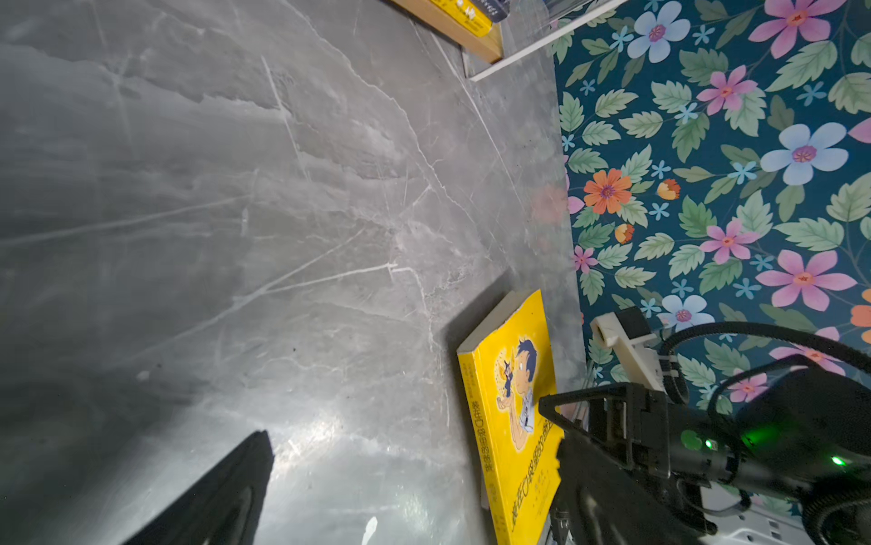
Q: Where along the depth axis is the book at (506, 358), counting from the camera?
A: 26.9 centimeters.
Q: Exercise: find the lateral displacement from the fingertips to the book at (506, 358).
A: 8.1 centimeters to the right.
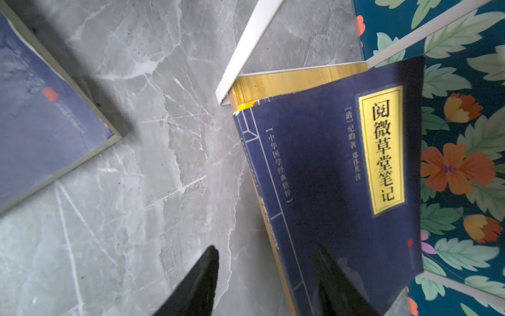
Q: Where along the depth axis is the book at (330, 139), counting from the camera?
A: 12.5 centimeters.
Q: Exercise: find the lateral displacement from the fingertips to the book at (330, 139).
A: 4.9 centimeters to the right.
